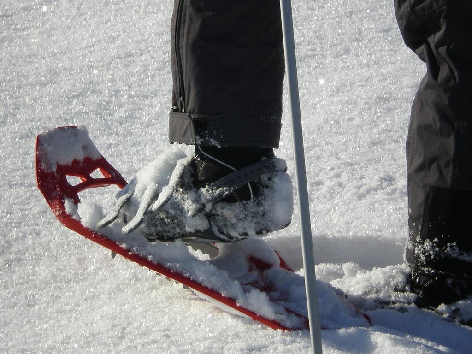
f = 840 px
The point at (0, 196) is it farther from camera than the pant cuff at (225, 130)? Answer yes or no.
Yes

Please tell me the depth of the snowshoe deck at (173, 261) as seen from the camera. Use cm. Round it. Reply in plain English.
Seen from the camera, the snowshoe deck at (173, 261) lies at a depth of 144 centimetres.

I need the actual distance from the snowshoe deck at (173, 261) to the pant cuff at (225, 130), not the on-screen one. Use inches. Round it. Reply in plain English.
As the crow flies, the snowshoe deck at (173, 261) to the pant cuff at (225, 130) is 10 inches.

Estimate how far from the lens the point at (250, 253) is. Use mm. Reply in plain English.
In camera coordinates, the point at (250, 253) has a depth of 1515 millimetres.

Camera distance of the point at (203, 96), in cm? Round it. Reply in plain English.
In camera coordinates, the point at (203, 96) has a depth of 137 centimetres.

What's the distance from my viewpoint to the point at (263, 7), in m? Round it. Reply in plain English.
The distance between the lens and the point at (263, 7) is 1.35 metres.

